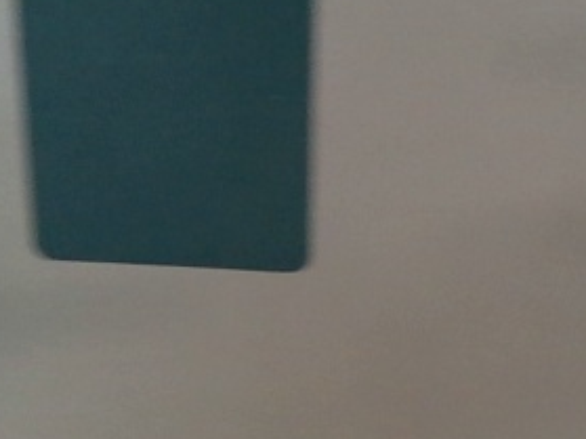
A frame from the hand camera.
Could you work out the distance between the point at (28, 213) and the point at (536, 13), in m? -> 0.311 m
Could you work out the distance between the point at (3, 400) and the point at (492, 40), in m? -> 0.370 m
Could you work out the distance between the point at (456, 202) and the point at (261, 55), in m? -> 0.137 m
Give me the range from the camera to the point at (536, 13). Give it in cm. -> 43.3 cm
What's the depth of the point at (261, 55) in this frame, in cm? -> 45.7 cm
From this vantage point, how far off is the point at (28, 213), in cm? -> 49.9 cm
